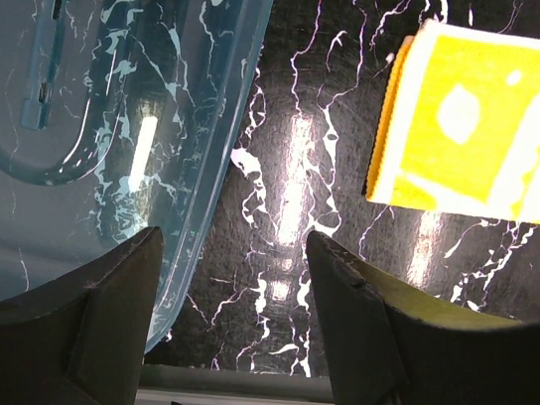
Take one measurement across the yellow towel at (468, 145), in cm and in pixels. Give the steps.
Actual size ≈ 12.6 cm
Endpoints: (460, 213), (482, 31)
Size in pixels = √((482 − 460)² + (213 − 31)²) = 183 px
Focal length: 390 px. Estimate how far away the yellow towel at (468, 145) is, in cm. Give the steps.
Depth = focal length × actual size / size in pixels = 390 × 12.6 / 183 = 26.9 cm
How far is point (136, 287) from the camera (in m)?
0.115
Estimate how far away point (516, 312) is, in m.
0.315
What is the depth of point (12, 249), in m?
0.284
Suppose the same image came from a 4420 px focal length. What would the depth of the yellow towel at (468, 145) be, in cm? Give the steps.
Depth = focal length × actual size / size in pixels = 4420 × 12.6 / 183 = 304.3 cm
